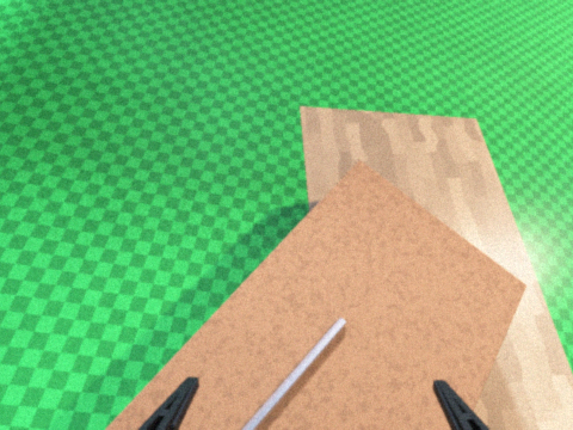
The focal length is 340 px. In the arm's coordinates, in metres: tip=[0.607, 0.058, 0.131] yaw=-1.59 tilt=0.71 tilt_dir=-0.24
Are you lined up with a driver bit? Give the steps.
Driver bit: pixel (294, 376)
Where the gripper would land if lowered vertically: (295, 382)
Gap right in the picture ≈ -0.001 m
Gap up in the picture ≈ 0.003 m
Picture right, in the arm's axes = (cos(yaw), sin(yaw)) = (cos(-1.59), sin(-1.59)) = (-0.019, -1.000)
Picture up, in the arm's axes = (-sin(yaw), cos(yaw)) = (1.000, -0.019)
Move = gap right * picture right + gap up * picture up = -0.001 * (-0.019, -1.000) + 0.003 * (1.000, -0.019) = (0.003, 0.001) m
New position = tip + move = (0.607, 0.058) + (0.003, 0.001) = (0.610, 0.059) m
Length of the move = sqrt(0.003^2 + 0.001^2) = 0.003 m
Lined up (within 0.02 m)? 0.003 < 0.02, so yes
